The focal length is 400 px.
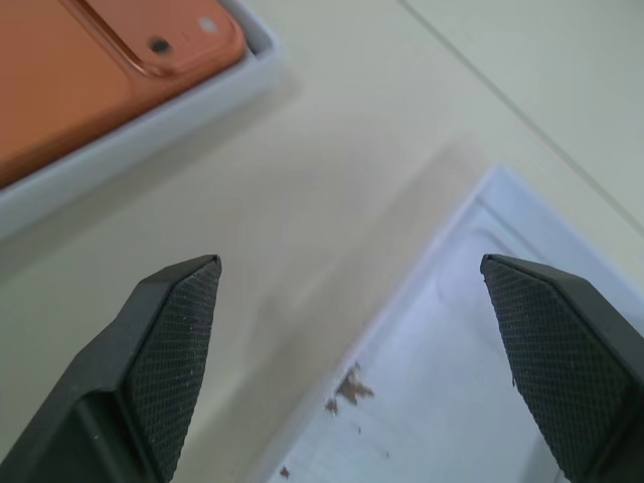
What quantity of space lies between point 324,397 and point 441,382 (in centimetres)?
4.8

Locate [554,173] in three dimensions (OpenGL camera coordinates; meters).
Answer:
(0.132, 0.038, -0.218)

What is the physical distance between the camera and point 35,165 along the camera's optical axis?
0.396 ft

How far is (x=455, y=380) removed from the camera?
0.510 ft

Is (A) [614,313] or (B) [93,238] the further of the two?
(B) [93,238]

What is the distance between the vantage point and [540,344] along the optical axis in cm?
7.7

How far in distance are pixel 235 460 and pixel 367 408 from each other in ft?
0.159

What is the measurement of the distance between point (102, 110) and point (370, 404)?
0.448 ft

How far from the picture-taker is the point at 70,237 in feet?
0.425

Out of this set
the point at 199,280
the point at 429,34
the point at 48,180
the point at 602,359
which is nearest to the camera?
the point at 602,359

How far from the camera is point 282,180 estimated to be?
16.4cm

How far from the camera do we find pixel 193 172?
0.151m

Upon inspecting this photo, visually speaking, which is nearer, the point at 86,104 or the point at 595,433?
the point at 595,433

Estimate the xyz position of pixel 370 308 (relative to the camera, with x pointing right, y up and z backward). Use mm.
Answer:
(21, -26, -157)

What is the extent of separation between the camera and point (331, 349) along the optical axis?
0.146m

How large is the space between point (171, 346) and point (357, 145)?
136mm

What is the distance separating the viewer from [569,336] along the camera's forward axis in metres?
0.068

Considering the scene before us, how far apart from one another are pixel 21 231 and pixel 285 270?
8.8cm

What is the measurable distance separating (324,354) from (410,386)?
3.6cm

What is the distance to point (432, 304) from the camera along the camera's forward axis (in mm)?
165

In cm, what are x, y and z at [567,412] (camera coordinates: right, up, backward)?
(4.4, -3.0, -6.9)

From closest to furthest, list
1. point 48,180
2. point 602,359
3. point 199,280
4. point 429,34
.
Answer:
point 602,359
point 199,280
point 48,180
point 429,34

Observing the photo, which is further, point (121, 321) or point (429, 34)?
point (429, 34)
